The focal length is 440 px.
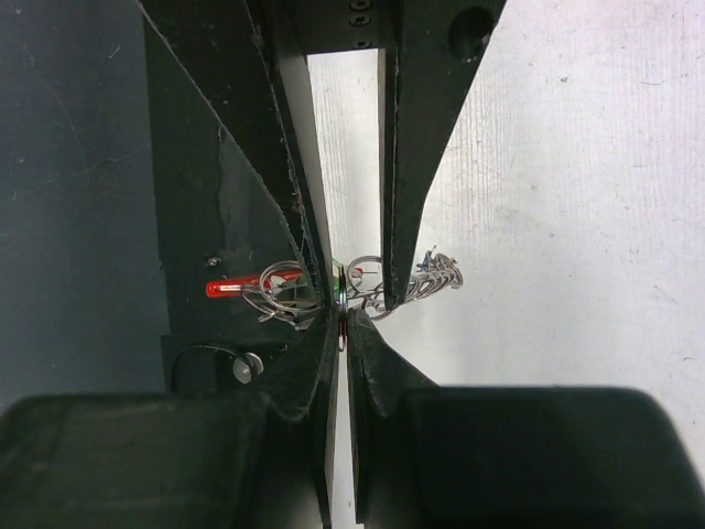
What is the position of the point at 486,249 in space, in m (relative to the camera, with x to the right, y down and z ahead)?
(0.119, -0.012, 0.380)

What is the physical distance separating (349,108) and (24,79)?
338 millimetres

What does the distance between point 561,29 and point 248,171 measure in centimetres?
30.0

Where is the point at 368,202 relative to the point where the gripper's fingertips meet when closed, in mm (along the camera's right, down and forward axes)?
(19, -74, 245)

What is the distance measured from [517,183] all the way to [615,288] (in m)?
0.122

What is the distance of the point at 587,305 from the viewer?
1.215 ft

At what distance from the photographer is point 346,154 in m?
0.395

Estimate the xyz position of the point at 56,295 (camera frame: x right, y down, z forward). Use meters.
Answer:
(-0.304, 0.034, 0.445)

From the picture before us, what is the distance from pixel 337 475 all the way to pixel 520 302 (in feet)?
0.768

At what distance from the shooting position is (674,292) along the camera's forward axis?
0.360 m

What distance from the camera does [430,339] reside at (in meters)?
0.391

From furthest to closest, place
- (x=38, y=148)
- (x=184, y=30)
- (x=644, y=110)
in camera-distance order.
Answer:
(x=38, y=148)
(x=644, y=110)
(x=184, y=30)

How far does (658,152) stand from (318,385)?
15.59 inches

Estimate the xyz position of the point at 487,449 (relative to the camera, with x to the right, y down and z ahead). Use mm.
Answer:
(10, 13, 31)

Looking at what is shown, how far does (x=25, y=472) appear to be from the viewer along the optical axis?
1.18 inches

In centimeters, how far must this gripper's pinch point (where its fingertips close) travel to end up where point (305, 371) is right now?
6.1

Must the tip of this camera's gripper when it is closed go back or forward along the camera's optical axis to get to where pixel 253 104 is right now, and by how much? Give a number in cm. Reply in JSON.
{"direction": "back", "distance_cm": 6.3}

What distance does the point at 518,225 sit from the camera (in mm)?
375

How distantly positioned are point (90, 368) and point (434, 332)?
1.149 ft

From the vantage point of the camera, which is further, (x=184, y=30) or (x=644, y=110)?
(x=644, y=110)

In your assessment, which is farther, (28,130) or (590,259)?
(28,130)

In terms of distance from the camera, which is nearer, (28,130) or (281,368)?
(281,368)

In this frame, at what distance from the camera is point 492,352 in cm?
38.4

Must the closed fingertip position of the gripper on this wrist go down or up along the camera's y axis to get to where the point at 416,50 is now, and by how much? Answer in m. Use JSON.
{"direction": "up", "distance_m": 0.057}

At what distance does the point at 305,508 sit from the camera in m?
0.070

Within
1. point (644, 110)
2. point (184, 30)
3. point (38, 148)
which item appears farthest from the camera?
point (38, 148)

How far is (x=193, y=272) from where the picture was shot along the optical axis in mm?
421
